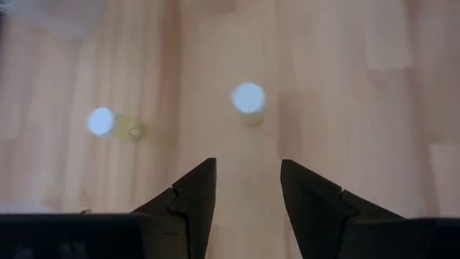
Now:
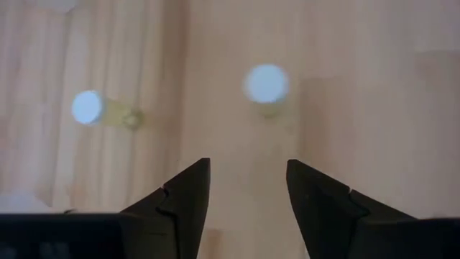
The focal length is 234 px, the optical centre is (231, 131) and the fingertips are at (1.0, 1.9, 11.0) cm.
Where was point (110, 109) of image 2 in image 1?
[119, 123]
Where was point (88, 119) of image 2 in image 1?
[102, 131]
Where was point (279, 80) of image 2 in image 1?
[260, 94]
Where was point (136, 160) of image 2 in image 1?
[139, 168]
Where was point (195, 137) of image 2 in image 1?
[191, 145]
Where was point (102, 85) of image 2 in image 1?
[108, 102]
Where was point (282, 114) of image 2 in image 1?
[263, 124]
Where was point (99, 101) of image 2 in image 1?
[112, 116]
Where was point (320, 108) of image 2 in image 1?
[295, 118]
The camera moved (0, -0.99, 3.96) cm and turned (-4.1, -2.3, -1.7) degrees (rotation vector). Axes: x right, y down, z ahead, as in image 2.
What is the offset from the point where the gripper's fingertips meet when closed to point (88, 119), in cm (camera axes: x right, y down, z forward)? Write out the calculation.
In image 1: (102, 131)
Lens distortion: small
Corrected for the turn = (102, 131) rotated by (4.1, 2.3, 1.7) degrees = (114, 111)
Disparity in x = 114 − 88 = 26 px
Pixels from centre = 114 − 231 = -117 px
Depth = (focal length × move right − pixels from centre × move ahead) ÷ disparity = (234 × 0 − (-117) × 3.96) ÷ 26 = (0 − (-463.32)) ÷ 26 = 463.32 ÷ 26 = 17.8 cm
Right of the camera ≈ -11.1 cm
Down from the camera ≈ -1.0 cm
From the fingertips = (right, down, depth) − fingertips = (-11.1, -1.0, 17.8) − (1.0, 1.9, 11.0) = (-12.1, -2.9, 6.8) cm
Between the fingers? no
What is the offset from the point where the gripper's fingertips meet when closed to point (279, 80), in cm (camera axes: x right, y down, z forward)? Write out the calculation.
In image 1: (260, 94)
Lens distortion: small
Corrected for the turn = (260, 94) rotated by (4.1, 2.3, 1.7) degrees = (271, 77)
Disparity in x = 271 − 279 = -8 px, too small to triangulate
Depth ≈ 15.2 cm
Right of the camera = (x − centre x) × depth ÷ focal length = (279 − 231) × 15.2 ÷ 234 = 3.1 cm
Down from the camera = (y − centre y) × depth ÷ focal length = (80 − 131) × 15.2 ÷ 234 = -3.3 cm
From the fingertips = (right, down, depth) − fingertips = (3.1, -3.3, 15.2) − (1.0, 1.9, 11.0) = (2.1, -5.2, 4.2) cm
Between the fingers? no
